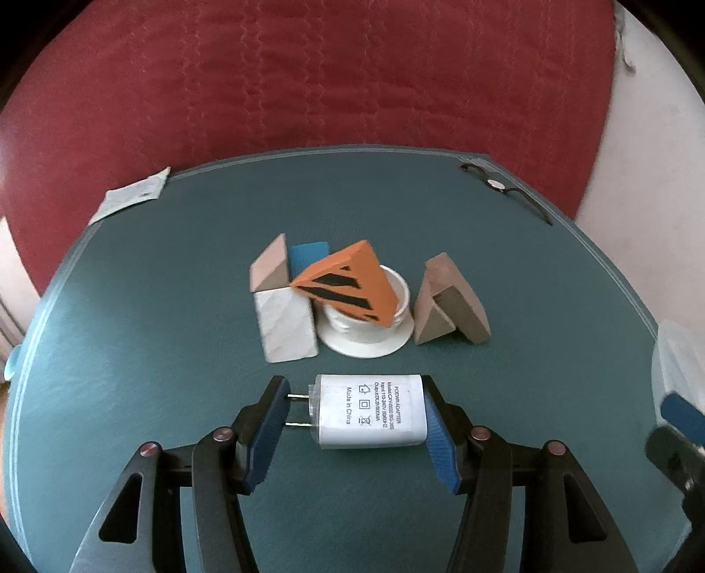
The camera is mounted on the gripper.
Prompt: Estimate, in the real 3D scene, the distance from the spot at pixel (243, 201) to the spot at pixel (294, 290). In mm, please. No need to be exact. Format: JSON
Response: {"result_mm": 192}

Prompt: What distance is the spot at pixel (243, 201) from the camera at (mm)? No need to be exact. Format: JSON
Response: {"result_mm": 272}

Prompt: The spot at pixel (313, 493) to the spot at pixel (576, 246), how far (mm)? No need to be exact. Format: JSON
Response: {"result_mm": 406}

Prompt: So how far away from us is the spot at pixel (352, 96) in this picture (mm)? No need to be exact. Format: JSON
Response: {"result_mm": 353}

